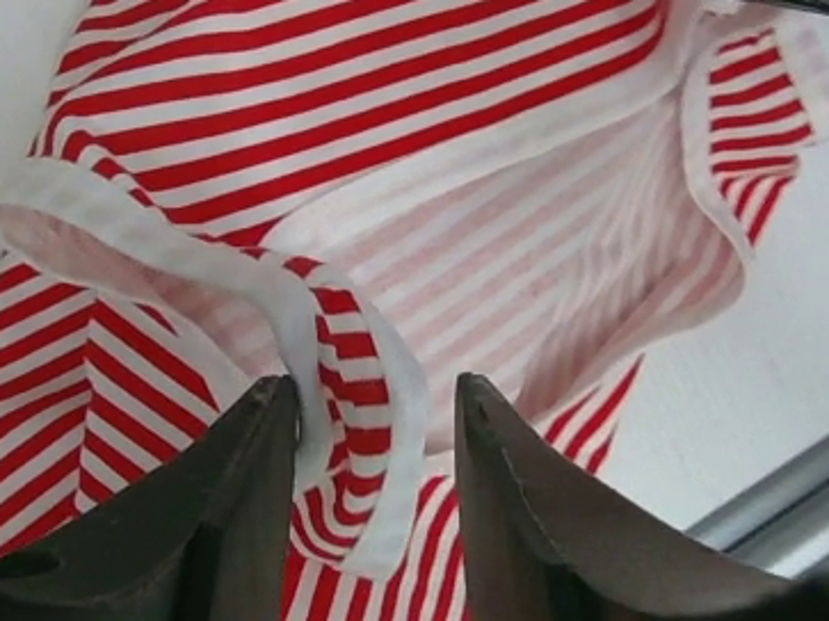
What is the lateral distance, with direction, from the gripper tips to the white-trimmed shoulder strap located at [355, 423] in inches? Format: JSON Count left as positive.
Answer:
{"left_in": 0.1}
